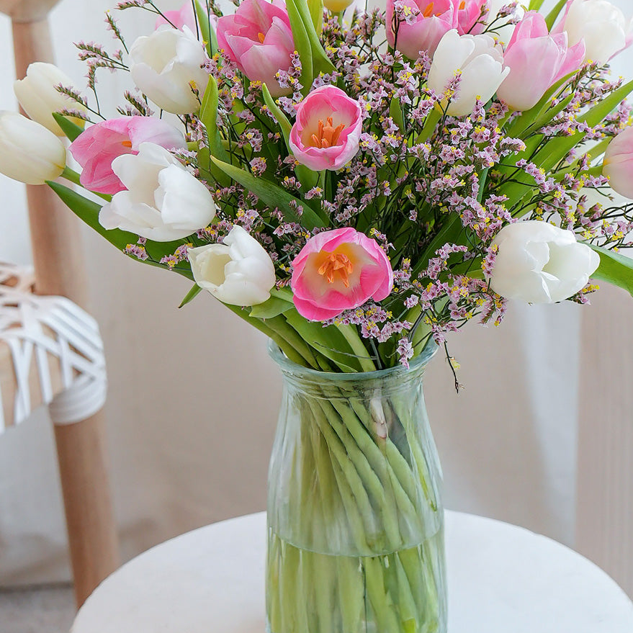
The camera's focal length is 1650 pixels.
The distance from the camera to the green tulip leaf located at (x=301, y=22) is 35.6 inches.
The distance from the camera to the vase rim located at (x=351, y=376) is 38.6 inches.
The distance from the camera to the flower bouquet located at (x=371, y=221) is 37.2 inches.
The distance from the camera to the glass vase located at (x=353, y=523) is 39.6 inches.
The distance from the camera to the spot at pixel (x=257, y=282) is 34.5 inches.
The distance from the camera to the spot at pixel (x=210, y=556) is 47.7 inches.
